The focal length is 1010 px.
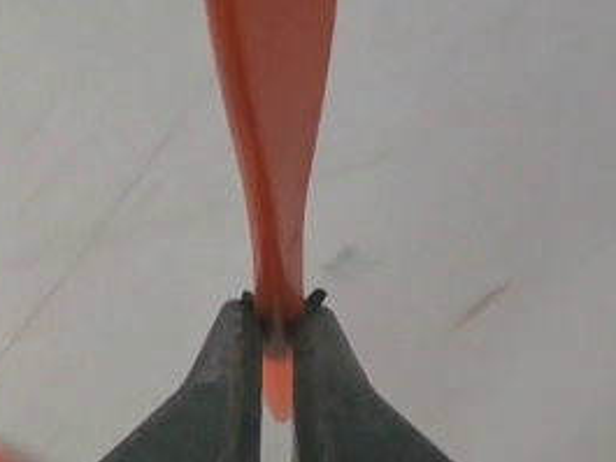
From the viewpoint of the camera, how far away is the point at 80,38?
0.277 m

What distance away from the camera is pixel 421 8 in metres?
0.286

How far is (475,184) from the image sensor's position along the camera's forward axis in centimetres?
30.9

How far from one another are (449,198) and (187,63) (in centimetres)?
9.0

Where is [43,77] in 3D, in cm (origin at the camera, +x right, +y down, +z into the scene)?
(-7.5, -4.3, 28.0)

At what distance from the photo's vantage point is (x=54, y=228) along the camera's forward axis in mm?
297

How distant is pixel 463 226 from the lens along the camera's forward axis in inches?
12.36

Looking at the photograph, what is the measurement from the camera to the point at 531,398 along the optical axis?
341mm

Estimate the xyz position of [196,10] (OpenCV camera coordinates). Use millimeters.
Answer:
(-31, -62, 278)

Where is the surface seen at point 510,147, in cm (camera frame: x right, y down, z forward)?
(6.1, -2.6, 30.6)

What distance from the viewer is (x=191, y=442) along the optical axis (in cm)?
9.2

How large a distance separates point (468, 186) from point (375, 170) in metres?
0.030

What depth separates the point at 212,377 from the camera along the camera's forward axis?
0.111 metres

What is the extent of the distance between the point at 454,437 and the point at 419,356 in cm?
3.5

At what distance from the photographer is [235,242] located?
30.6 centimetres
